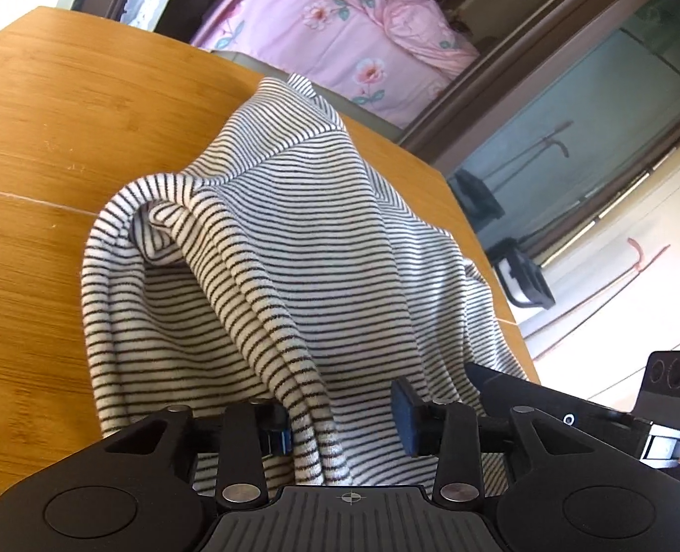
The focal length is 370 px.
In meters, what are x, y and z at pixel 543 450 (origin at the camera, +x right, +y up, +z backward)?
(0.046, -0.039, -0.068)

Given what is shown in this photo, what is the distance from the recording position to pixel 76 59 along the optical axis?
19.3 centimetres

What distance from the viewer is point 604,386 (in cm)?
111.2

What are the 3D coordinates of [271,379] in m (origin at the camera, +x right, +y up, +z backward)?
(-0.024, -0.036, -0.125)

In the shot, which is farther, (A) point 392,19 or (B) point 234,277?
(A) point 392,19

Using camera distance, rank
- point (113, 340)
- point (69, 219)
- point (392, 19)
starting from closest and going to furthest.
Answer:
point (113, 340) < point (69, 219) < point (392, 19)

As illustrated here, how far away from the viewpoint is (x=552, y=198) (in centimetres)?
135.7

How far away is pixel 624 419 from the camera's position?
13.4 centimetres

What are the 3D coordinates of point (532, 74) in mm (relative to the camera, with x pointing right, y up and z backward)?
(421, 457, -654)

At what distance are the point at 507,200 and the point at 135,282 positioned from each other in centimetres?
162.3

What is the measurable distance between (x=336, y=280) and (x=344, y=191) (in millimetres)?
59

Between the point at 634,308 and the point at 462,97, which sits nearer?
the point at 462,97

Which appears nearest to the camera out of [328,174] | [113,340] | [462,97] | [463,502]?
[463,502]

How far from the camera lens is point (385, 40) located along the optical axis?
1093 mm

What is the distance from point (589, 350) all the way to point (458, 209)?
1090mm

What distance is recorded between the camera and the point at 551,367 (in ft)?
4.10

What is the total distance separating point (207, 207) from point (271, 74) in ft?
3.97

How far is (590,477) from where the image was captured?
0.05 metres

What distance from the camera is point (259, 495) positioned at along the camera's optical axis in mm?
59

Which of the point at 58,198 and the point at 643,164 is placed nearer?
the point at 58,198

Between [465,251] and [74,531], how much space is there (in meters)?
0.43

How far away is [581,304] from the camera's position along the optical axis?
119.7 centimetres

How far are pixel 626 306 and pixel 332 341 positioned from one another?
1.41 meters
